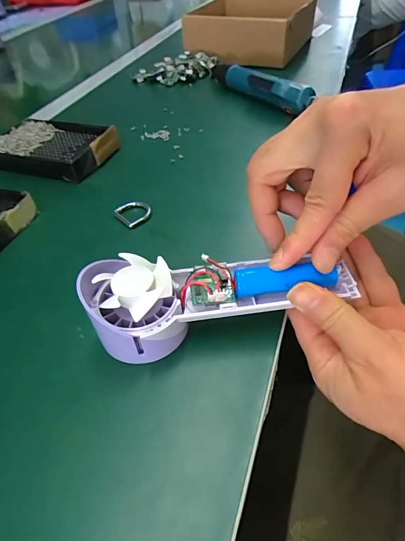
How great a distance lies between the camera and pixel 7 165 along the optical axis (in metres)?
0.417

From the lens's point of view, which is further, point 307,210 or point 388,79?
point 388,79

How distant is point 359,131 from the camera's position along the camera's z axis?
0.190 meters

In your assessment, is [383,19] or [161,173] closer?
[161,173]

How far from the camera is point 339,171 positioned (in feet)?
0.653

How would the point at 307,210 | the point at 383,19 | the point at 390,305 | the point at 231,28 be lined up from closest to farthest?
the point at 307,210 < the point at 390,305 < the point at 231,28 < the point at 383,19

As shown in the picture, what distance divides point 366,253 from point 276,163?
9.0 cm

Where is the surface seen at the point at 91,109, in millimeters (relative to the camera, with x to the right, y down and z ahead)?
(-183, -265, 587)

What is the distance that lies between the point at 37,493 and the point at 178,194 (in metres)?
0.463

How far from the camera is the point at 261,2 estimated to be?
752 millimetres

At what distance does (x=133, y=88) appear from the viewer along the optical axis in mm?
613

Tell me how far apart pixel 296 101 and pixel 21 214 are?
1.167 feet

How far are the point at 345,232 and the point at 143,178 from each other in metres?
0.247

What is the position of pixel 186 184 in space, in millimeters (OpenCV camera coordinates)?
(-17, -93, 383)

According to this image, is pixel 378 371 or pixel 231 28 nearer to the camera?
pixel 378 371

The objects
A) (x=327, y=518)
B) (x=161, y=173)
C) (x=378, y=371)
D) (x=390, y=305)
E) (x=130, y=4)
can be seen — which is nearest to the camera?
(x=378, y=371)

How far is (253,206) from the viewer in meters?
0.244

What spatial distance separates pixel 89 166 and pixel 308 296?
303 mm

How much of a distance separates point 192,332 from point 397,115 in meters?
0.171

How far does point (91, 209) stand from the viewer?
0.362m

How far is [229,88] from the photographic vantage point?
1.776 feet

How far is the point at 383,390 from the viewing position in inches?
7.31

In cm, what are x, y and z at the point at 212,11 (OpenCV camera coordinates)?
(2.1, -54.3, 74.8)
